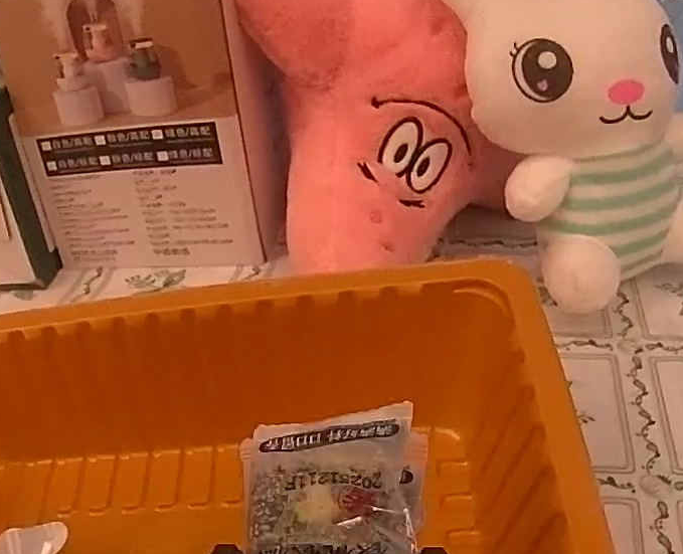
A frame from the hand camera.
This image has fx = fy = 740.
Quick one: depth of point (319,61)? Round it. roughly 0.38 meters
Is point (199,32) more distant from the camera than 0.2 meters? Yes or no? yes
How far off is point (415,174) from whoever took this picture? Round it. roughly 0.39 meters
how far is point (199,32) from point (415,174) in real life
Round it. roughly 0.13 meters
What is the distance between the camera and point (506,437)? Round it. roughly 0.25 meters
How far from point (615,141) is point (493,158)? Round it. roughly 0.08 meters
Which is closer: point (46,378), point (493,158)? point (46,378)
